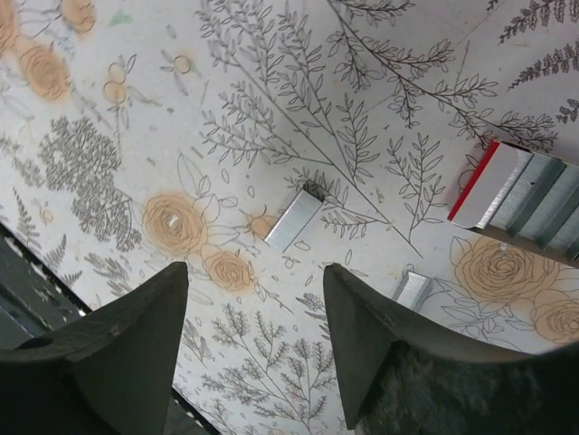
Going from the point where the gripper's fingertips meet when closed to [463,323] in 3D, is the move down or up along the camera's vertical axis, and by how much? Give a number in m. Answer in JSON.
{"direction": "down", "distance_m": 0.035}

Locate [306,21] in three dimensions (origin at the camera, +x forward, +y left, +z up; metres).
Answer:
(0.163, -0.006, 0.081)

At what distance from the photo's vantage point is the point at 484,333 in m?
0.210

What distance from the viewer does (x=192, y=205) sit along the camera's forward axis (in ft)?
0.700

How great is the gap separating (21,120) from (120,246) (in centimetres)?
9.2

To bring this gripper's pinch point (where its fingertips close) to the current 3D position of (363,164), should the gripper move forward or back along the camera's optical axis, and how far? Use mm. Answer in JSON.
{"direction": "forward", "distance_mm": 36}

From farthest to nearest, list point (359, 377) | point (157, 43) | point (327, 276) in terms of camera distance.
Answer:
point (157, 43) → point (327, 276) → point (359, 377)

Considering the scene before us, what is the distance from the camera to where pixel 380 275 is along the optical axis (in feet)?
0.681

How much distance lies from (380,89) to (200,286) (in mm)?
151

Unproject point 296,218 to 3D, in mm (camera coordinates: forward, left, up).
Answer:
(199, -3, -1)

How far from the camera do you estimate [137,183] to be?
0.215 meters

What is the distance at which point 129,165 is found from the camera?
0.211 meters

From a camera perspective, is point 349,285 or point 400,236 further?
point 400,236

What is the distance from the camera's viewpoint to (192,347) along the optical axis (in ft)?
0.860

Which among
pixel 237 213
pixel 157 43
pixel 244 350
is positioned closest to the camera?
pixel 157 43

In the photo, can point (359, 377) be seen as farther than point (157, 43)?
No

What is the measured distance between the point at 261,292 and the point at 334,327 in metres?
0.106

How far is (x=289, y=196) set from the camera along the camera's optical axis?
0.653 feet

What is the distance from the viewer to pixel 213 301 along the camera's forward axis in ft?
0.787

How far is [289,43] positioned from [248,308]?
0.488 ft

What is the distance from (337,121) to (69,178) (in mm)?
161

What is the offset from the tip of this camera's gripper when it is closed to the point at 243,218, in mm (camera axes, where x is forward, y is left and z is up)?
(62, 12, 19)

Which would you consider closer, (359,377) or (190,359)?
(359,377)

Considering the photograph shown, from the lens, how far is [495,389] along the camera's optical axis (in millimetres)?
48

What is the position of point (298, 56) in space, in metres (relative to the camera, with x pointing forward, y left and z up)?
(0.170, -0.003, 0.069)

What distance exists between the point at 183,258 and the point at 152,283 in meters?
0.119

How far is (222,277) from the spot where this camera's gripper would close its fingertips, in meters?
0.088
